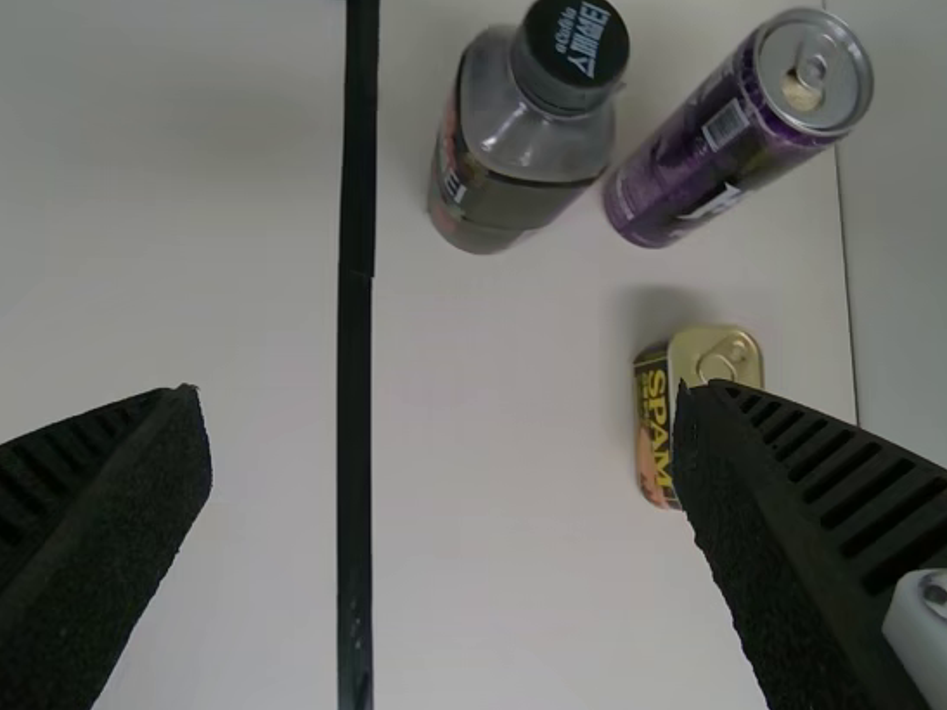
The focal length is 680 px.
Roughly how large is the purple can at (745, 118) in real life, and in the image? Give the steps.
Actual span ≈ 15.7 cm
Edge pixels: (606, 212), (860, 42)
Span in pixels = √((860 − 606)² + (212 − 42)²) = 306 px
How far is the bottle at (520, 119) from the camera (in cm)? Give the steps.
Actual span ≈ 6.9 cm
Edge pixels: (449, 103), (613, 140)
Span in pixels = √((613 − 449)² + (140 − 103)²) = 168 px
Depth = focal length × actual span ÷ span in pixels = 680 × 6.9 ÷ 168 = 27.9 cm
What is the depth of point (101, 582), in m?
0.081
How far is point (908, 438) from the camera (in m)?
0.408
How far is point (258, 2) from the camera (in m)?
0.385
